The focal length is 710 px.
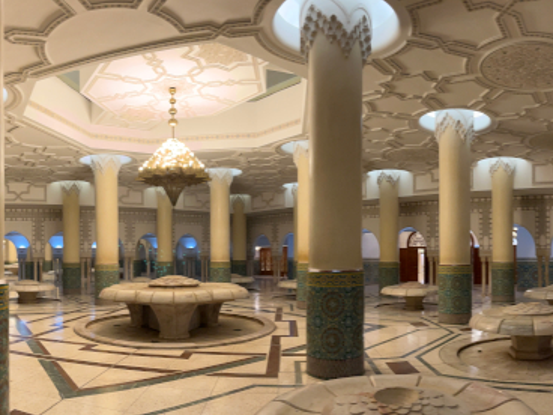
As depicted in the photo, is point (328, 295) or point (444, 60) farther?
point (444, 60)

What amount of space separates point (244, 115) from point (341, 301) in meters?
7.43

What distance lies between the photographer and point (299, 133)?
1147cm

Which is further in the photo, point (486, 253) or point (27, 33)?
point (486, 253)

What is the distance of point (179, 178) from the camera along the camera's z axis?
950cm

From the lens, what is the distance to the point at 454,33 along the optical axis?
21.6ft

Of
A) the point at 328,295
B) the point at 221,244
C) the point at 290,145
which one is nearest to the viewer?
the point at 328,295

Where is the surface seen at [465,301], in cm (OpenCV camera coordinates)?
(240, 122, 979)

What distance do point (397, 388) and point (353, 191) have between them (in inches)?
114

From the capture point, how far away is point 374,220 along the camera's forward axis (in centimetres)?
1874

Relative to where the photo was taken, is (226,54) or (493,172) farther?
(493,172)

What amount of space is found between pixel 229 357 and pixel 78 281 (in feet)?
29.8

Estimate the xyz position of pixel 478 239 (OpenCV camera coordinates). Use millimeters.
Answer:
(4463, 727, 17003)

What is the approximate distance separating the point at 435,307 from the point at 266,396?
24.8 feet

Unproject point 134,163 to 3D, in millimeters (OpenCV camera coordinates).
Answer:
(-2940, -914, 14361)

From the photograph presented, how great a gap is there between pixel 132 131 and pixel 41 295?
425 cm

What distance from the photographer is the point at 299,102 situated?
37.6 ft

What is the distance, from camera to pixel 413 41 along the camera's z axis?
6732 millimetres

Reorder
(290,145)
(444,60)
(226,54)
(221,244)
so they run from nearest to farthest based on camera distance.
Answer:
(444,60), (226,54), (290,145), (221,244)

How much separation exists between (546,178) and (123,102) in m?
8.80

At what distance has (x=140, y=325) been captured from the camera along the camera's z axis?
861 centimetres

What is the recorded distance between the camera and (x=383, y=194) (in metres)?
15.4

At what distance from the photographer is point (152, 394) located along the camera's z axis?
4979 millimetres
